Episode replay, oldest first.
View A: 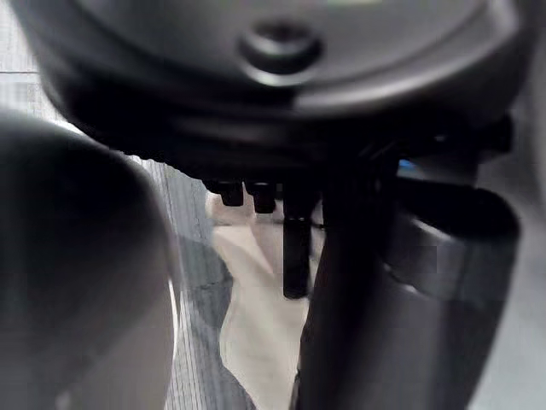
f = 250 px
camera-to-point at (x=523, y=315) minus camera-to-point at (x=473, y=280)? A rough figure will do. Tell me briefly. The point at (x=523, y=315) is farther by 1 in.
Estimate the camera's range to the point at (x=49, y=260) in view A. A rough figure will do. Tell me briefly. Looks like 3 in.
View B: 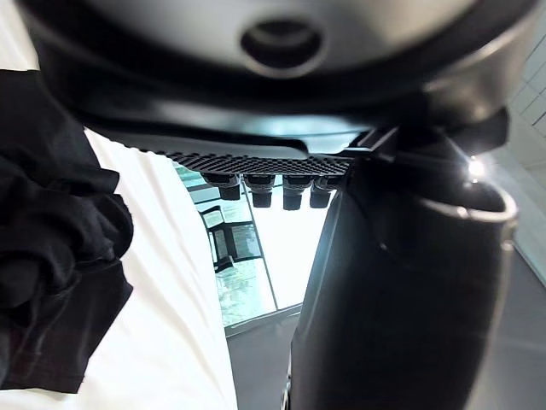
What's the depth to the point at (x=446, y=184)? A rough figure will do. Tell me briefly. Its depth is about 2 in.
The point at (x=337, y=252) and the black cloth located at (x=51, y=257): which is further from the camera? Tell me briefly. The black cloth located at (x=51, y=257) is more distant.
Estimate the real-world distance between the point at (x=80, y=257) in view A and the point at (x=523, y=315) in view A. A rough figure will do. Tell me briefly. I get 5 in.
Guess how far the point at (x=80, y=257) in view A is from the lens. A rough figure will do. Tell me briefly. 3 in.
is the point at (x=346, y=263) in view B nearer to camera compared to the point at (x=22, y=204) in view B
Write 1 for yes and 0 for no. 1
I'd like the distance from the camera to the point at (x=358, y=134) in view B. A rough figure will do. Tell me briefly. Approximately 2 in.
